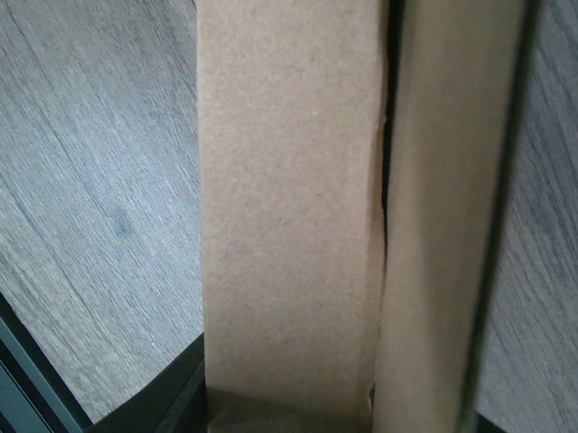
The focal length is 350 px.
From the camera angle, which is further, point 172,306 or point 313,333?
point 172,306

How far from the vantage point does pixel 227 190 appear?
2.45 inches

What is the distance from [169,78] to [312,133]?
0.15 metres

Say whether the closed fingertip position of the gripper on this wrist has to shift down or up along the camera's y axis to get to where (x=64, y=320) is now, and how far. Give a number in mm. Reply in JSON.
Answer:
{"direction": "down", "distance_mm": 28}

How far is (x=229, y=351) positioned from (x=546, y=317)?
0.21 metres

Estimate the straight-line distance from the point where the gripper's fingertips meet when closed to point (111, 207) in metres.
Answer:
0.14

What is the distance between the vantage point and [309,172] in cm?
6.1

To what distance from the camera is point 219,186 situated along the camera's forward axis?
6.2cm

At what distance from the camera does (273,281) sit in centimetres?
6.6

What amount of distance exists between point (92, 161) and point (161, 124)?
43mm

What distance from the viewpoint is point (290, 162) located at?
6.1cm

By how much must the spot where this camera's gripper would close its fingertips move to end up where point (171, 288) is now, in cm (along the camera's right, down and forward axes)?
(-6.8, 0.7, 10.6)

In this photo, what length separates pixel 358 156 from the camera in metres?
0.06

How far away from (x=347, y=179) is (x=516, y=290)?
0.18m

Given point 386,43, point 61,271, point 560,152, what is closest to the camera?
point 386,43

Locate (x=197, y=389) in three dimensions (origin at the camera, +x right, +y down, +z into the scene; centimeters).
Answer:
(-1.7, 3.2, 6.6)

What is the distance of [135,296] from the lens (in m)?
0.20

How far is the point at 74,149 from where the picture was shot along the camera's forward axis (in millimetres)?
188

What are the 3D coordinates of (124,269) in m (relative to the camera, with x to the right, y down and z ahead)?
(-0.093, 0.030, 0.200)

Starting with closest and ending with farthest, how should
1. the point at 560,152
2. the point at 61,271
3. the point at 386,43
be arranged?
the point at 386,43
the point at 560,152
the point at 61,271

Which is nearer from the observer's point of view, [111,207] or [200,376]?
[200,376]

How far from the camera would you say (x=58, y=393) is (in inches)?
8.47

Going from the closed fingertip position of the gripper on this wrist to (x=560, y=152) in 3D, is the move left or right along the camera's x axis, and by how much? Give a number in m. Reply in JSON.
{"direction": "right", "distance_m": 0.140}

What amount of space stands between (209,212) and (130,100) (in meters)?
0.15

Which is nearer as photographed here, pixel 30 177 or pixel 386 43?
pixel 386 43

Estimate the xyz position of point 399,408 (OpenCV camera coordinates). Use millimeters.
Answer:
(20, 34, 62)
